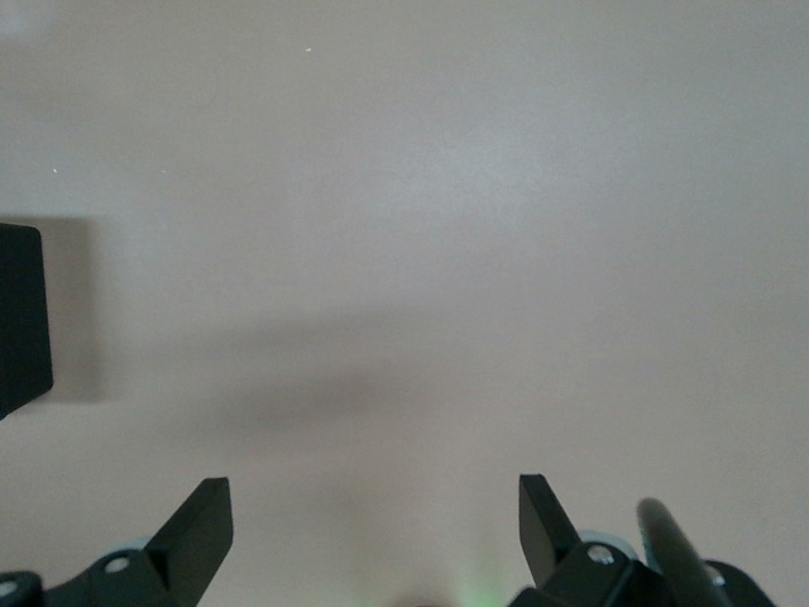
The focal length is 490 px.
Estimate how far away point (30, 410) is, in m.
0.679
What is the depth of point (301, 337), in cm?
66.5
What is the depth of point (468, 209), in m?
0.640
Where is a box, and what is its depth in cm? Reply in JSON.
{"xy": [19, 318], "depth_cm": 59.0}
